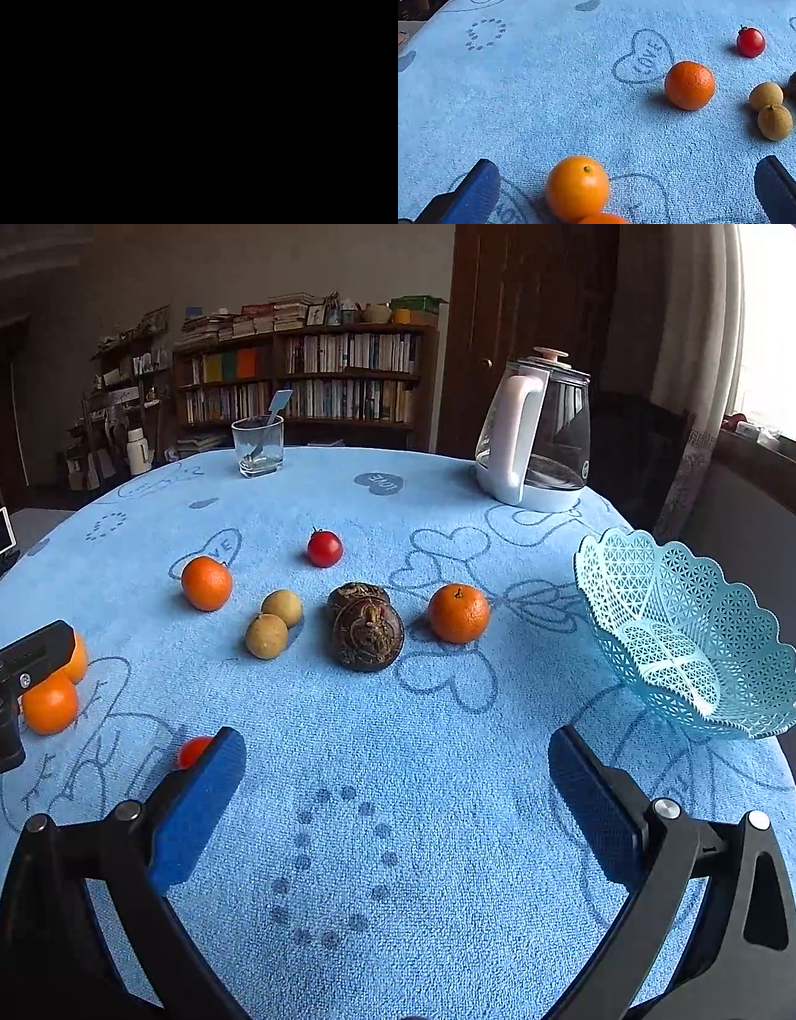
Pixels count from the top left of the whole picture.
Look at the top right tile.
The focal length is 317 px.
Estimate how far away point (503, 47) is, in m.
0.316
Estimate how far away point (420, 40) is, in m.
0.325
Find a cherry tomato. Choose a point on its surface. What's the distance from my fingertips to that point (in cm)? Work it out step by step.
Where the fingertips would meet: pixel (626, 151), depth ~ 13.1 cm
Cherry tomato: pixel (751, 42), depth ~ 28.9 cm
Ahead = object depth - fingertip depth = 28.9 - 13.1 = 15.8 cm
Right of the fingertips ~ 12.1 cm
Down from the fingertips ~ -6.1 cm
Straight-line distance = sqrt(ahead**2 + right**2 + down**2) = sqrt(15.8**2 + 12.1**2 + (-6.1)**2) = 20.8 cm
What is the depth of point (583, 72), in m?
0.286
